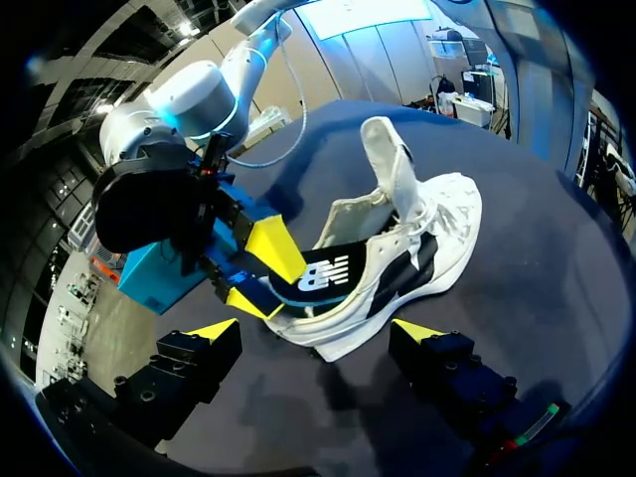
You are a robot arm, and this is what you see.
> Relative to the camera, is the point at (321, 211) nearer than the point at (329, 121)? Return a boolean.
true
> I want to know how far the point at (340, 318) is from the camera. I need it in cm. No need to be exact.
16 centimeters
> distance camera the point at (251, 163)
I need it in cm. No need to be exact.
73 centimeters
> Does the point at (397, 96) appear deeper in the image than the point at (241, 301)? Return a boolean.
true
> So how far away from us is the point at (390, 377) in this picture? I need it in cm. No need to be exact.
18 centimeters
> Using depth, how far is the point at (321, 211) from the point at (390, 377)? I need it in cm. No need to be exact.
29 centimeters
